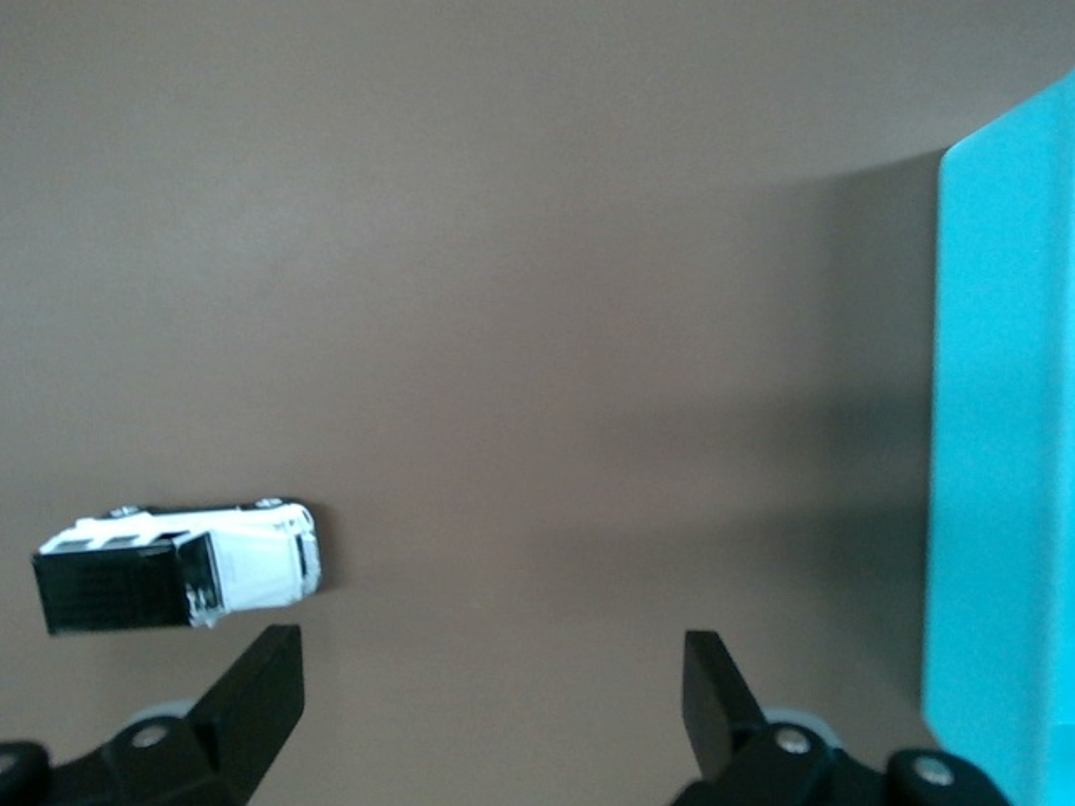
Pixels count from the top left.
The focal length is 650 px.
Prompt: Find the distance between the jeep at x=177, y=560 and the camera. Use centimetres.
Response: 30.0 centimetres

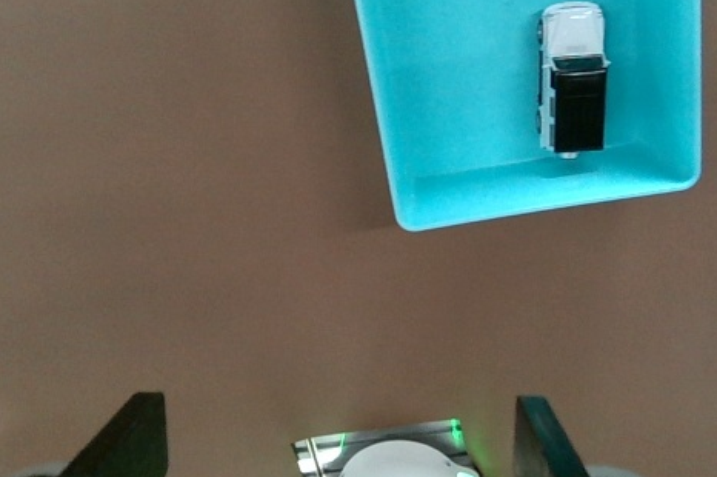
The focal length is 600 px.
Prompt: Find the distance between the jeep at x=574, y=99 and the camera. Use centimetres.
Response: 49.7 centimetres

